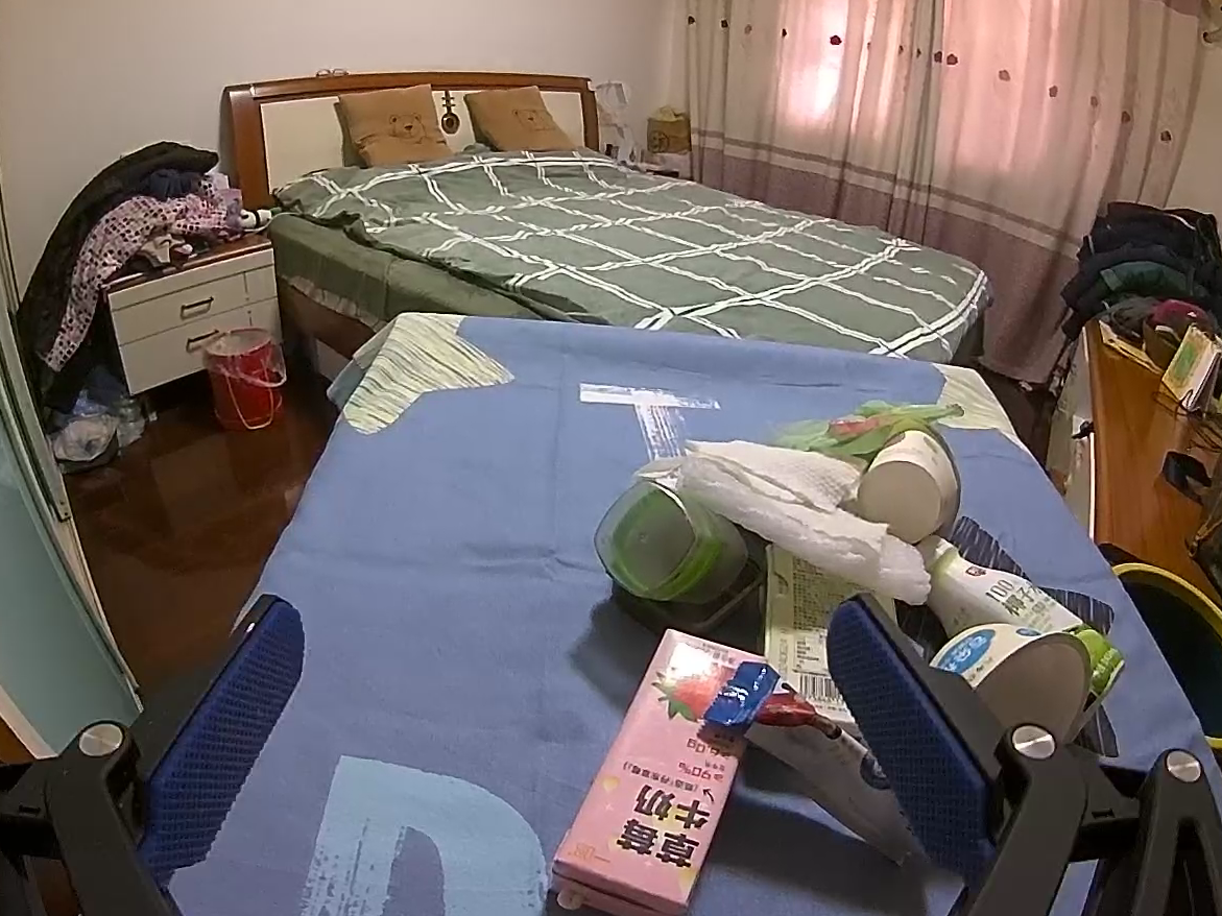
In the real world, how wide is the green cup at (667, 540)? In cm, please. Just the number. 5.2
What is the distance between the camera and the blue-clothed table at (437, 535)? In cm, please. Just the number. 37.8
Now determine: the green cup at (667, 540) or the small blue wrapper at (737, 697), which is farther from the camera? green cup
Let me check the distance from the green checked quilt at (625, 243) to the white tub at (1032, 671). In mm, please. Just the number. 1641
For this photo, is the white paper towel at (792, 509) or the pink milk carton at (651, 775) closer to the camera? pink milk carton
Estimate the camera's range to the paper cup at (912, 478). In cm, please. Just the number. 33.1
